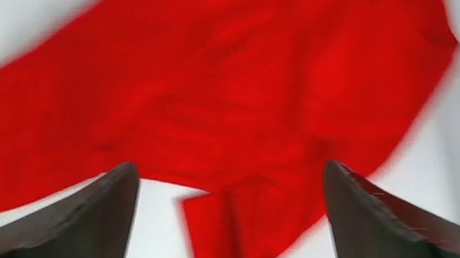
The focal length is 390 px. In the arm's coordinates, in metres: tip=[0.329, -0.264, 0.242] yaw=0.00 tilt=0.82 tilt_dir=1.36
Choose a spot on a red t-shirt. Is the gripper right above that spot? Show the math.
Red t-shirt: pixel (241, 51)
Going straight down, the gripper lands at: (178, 120)
Offset right in the picture ≈ 0.061 m
Offset up in the picture ≈ 0.064 m
Picture right, in the arm's axes = (cos(yaw), sin(yaw)) = (cos(0.00), sin(0.00)) = (1.000, 0.000)
Picture up, in the arm's axes = (-sin(yaw), cos(yaw)) = (0.000, 1.000)
Move = offset right × picture right + offset up × picture up = 0.061 × (1.000, 0.000) + 0.064 × (0.000, 1.000) = (0.061, 0.064) m
Goal = tip + move = (0.329, -0.264) + (0.061, 0.064) = (0.390, -0.200) m
Distance to move = √(0.061² + 0.064²) = 0.088 m
Lined up (within 0.02 m)? 0.088 ≥ 0.02, so no
